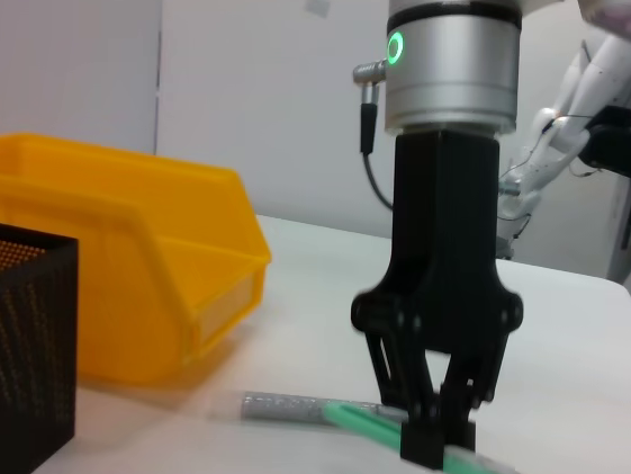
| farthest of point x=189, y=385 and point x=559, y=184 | Point x=559, y=184. |
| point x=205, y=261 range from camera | 0.516 m. |
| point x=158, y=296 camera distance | 0.394 m. |
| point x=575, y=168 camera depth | 2.186 m. |
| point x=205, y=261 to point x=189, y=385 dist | 0.109 m. |
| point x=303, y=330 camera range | 0.543 m. |
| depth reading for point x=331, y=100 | 0.857 m. |
